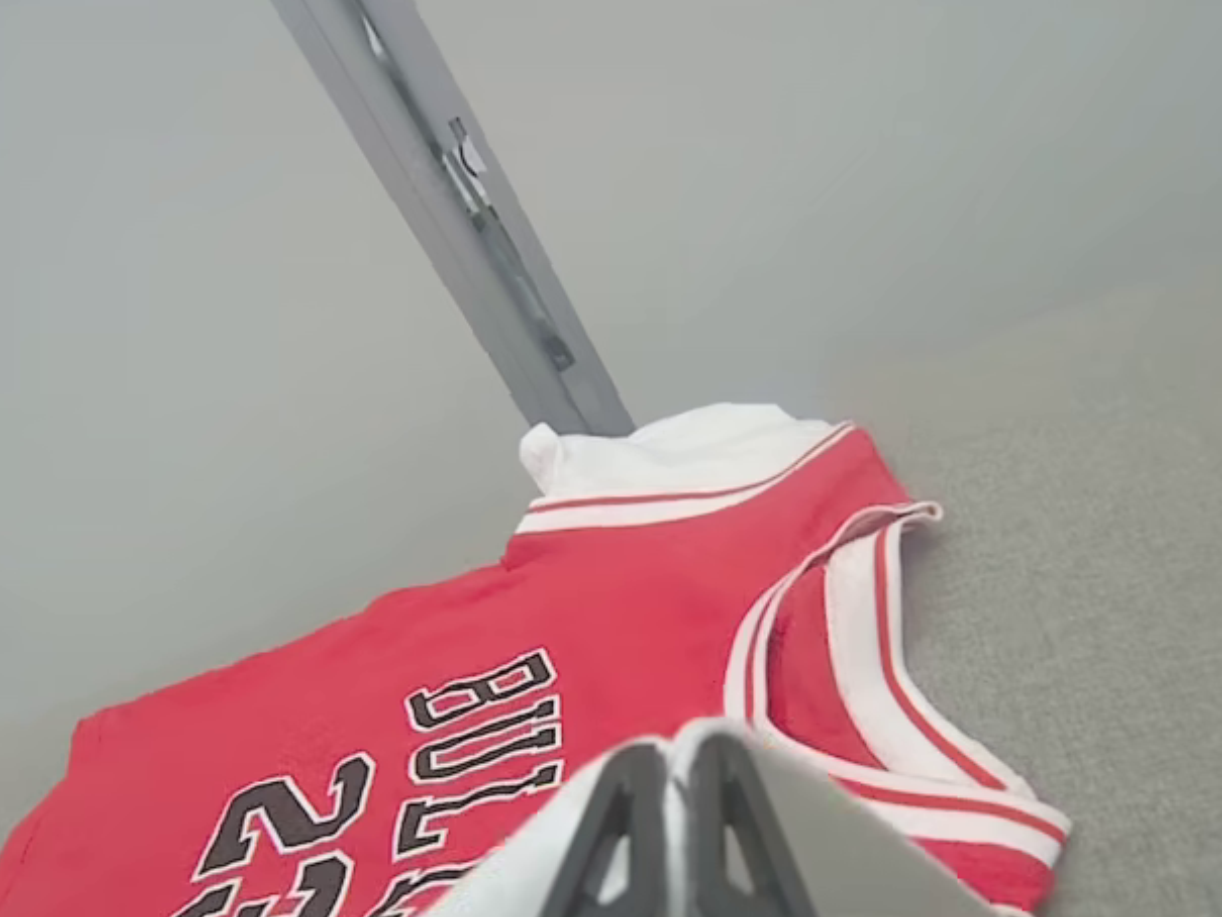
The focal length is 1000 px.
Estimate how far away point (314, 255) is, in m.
0.713
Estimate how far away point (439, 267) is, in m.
0.712
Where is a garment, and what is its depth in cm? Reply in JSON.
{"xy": [285, 798], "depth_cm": 37.6}
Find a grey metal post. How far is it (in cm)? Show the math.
Location: (465, 196)
Edges: (379, 174), (475, 115)
Apparent size = √((475 − 379)² + (174 − 115)²) = 113 px
True size ≈ 7.7 cm
Distance = focal length × true size / apparent size = 1000 × 7.7 / 113 = 68.1 cm
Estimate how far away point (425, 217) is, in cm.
69.1
